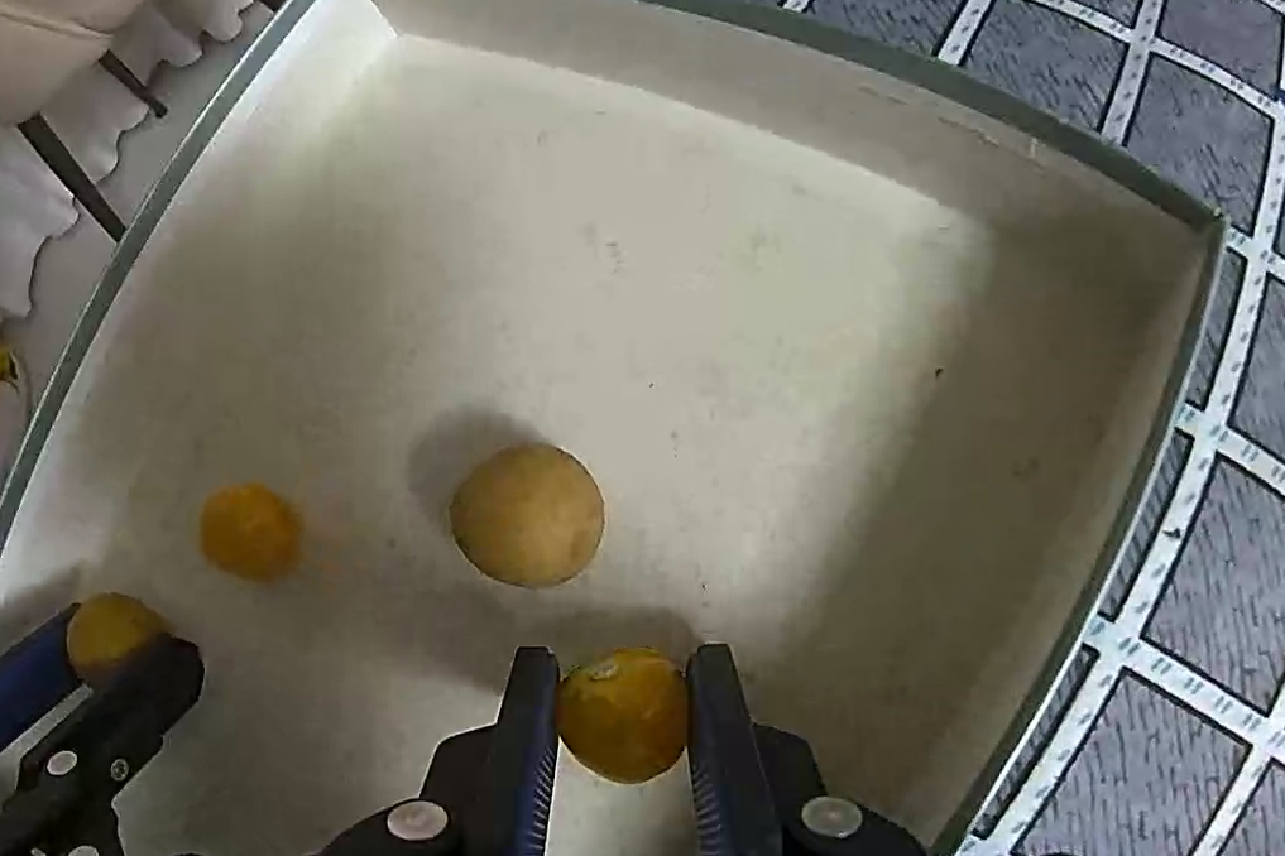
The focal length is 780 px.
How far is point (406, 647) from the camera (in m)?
0.146
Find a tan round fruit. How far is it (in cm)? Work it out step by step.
Pixel: (526, 515)
Edges: (476, 464), (582, 570)
Size in pixels = √((582 - 476)² + (570 - 464)²) = 150 px
Physical size ≈ 2.4 cm
Distance from the camera = focal length × physical size / size in pixels = 780 × 2.4 / 150 = 12.5 cm
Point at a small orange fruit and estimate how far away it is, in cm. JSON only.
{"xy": [252, 529], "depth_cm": 14.6}
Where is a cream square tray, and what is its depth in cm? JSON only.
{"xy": [762, 33], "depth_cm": 12.0}
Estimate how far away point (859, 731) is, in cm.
11.9
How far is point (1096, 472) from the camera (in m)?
0.112
